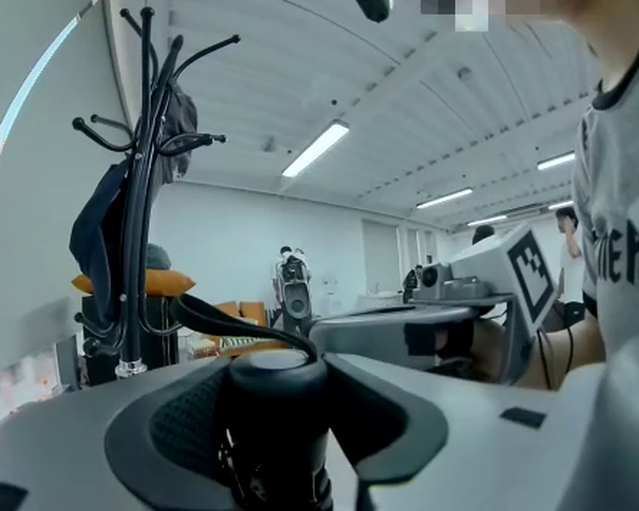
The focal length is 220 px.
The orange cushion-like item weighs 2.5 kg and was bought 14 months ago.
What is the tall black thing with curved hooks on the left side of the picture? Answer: A coat rack.
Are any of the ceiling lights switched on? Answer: Yes, several of the ceiling lights are glowing.
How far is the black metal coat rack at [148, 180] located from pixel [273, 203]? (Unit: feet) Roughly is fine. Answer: 11 ft.
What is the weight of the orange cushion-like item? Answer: 2.5 kg
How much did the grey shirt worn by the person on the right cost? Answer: I can't tell from the photo what the shirt cost.
